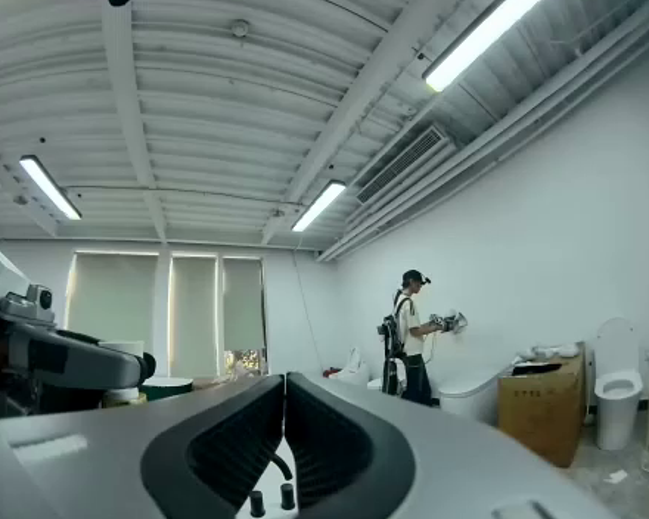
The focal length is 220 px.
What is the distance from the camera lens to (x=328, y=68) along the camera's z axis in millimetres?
1345

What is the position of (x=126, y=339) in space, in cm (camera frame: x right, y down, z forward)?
(-293.3, 124.3, 244.5)

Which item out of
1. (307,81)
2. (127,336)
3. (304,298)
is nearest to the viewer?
(307,81)

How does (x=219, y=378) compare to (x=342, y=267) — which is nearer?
(x=219, y=378)

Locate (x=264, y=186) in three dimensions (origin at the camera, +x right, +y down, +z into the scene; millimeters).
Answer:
(-706, -892, 2565)

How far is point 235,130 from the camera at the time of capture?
172.4 centimetres

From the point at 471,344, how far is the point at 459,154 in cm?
195.4

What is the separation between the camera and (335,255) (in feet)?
13.87

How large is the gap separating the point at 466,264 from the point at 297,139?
221.7 centimetres

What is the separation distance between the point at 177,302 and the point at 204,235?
1.20 m

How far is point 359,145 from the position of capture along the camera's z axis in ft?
7.14

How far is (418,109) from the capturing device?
1794 mm

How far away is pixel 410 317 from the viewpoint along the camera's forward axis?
2047 mm

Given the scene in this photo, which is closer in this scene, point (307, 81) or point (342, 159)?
point (307, 81)

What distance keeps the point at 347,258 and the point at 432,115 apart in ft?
9.31

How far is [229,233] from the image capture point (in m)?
3.47

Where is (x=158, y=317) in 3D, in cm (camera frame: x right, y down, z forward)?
(-251.4, 91.5, 278.5)

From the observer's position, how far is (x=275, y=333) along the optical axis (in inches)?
141.78

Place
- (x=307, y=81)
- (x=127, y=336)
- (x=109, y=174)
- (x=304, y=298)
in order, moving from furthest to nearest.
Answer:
1. (x=304, y=298)
2. (x=127, y=336)
3. (x=109, y=174)
4. (x=307, y=81)

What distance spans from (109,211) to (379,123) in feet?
11.66

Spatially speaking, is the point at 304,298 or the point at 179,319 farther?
the point at 304,298

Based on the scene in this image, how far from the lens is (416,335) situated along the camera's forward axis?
1.99 meters

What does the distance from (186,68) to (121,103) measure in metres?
0.52
